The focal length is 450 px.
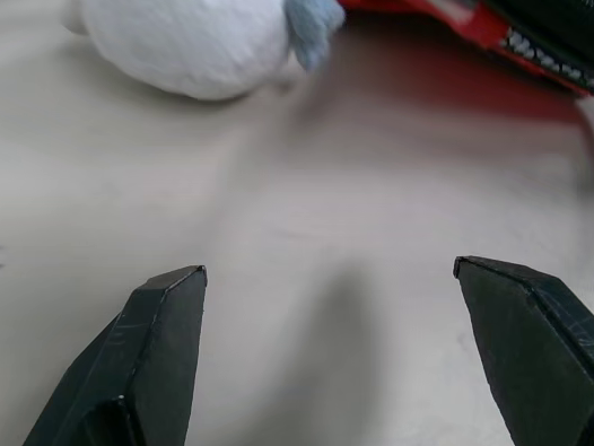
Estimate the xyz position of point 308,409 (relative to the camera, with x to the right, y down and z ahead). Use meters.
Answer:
(0.003, 0.048, 0.115)

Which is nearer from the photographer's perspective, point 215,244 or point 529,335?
point 529,335

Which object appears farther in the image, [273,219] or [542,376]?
[273,219]

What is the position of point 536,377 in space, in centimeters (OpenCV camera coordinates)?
(3.9, 2.5, 7.3)

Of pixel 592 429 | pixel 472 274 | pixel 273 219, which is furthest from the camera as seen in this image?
pixel 273 219

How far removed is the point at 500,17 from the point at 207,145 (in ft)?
0.341

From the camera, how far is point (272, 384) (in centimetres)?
11.7

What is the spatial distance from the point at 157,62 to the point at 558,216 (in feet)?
0.506

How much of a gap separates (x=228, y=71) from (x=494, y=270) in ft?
0.337

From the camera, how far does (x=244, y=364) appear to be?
0.388 ft

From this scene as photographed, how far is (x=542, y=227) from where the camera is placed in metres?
0.163

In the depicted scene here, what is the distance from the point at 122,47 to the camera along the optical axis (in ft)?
0.480

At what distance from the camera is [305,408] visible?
0.376 feet

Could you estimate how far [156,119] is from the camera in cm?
16.5

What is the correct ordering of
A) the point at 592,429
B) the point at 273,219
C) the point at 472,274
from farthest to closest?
1. the point at 273,219
2. the point at 472,274
3. the point at 592,429

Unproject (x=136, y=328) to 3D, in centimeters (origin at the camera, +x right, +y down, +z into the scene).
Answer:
(-2.6, 1.7, 7.0)

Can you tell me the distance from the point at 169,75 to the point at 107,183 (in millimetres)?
42

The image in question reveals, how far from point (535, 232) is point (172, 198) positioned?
0.422 ft

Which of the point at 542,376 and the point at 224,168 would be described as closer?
the point at 542,376

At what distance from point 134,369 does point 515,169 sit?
0.163m

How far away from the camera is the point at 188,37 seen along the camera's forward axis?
13.9 centimetres

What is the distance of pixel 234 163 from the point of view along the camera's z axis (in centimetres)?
15.9

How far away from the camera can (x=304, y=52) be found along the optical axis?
15.2cm
